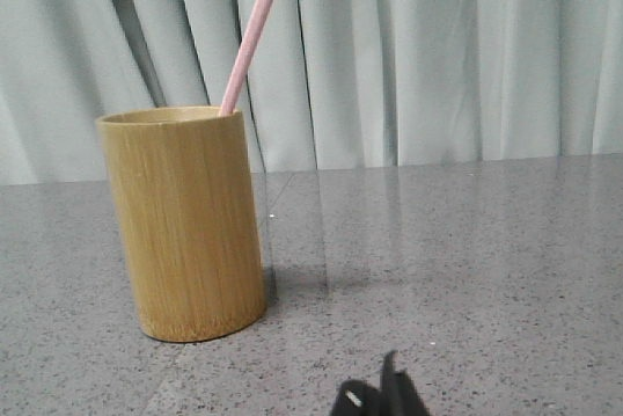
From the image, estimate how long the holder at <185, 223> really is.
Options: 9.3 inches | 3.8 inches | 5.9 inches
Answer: 5.9 inches
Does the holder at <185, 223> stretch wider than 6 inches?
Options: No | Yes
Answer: No
